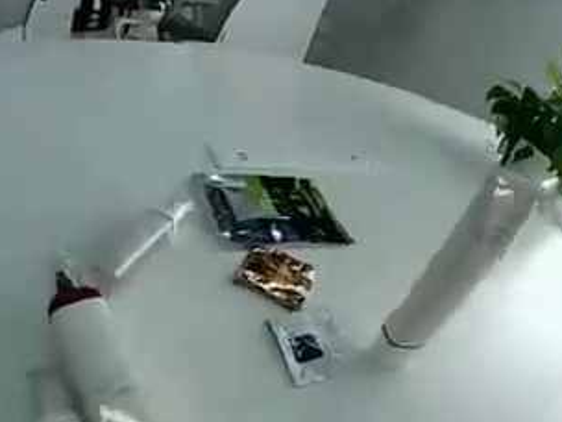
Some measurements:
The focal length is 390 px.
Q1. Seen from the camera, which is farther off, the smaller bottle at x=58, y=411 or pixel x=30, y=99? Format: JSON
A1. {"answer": "pixel x=30, y=99"}

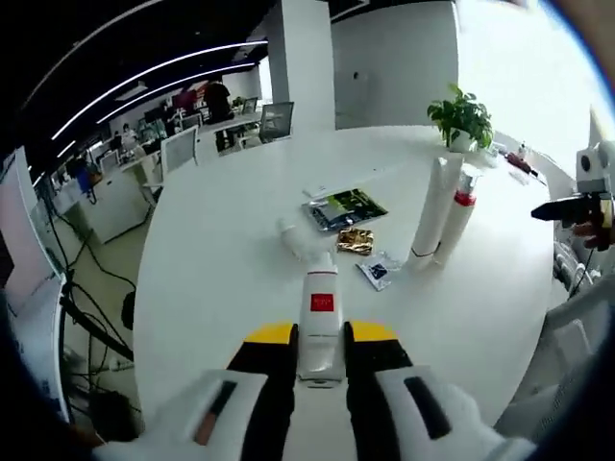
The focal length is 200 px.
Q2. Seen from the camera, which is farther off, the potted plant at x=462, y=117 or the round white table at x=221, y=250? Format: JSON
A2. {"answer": "potted plant"}

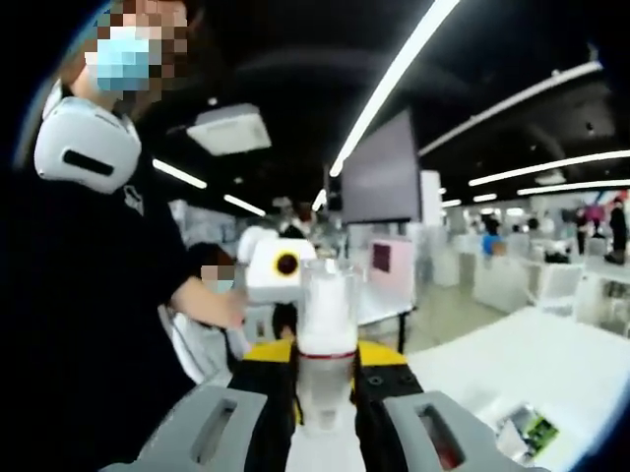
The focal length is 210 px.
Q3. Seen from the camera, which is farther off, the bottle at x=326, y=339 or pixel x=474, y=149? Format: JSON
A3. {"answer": "pixel x=474, y=149"}

